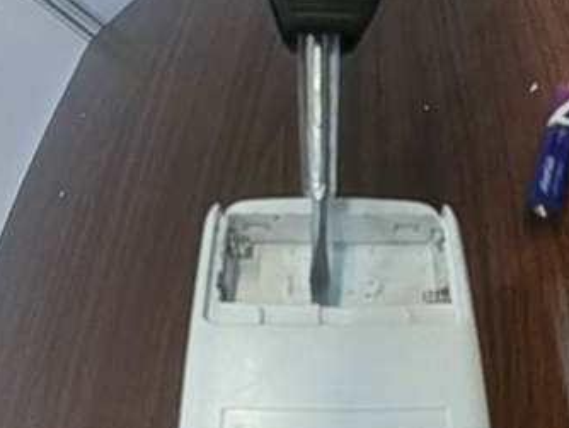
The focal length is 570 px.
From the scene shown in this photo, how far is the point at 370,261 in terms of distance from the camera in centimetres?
11.8

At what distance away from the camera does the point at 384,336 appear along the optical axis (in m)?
0.099

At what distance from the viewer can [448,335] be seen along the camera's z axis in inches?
3.89

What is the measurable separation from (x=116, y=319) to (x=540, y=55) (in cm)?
23.3

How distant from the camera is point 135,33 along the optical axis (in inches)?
22.51

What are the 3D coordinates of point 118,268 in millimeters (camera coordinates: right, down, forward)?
(-94, 31, 314)

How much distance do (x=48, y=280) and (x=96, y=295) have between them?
92mm

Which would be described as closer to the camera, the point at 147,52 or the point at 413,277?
the point at 413,277

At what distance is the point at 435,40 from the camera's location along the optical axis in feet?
0.712

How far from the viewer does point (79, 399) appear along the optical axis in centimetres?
27.5

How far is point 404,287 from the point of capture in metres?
0.113

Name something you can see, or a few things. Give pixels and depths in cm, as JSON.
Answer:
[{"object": "white remote control", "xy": [334, 420], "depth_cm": 9.0}]

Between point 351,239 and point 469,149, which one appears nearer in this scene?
point 351,239

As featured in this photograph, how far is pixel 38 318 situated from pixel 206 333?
0.317m

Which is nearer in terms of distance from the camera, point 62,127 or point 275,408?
point 275,408

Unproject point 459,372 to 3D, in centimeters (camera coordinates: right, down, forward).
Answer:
(3.0, 2.8, 9.4)

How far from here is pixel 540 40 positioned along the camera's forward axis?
0.177m

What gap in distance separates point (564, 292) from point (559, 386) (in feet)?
0.080
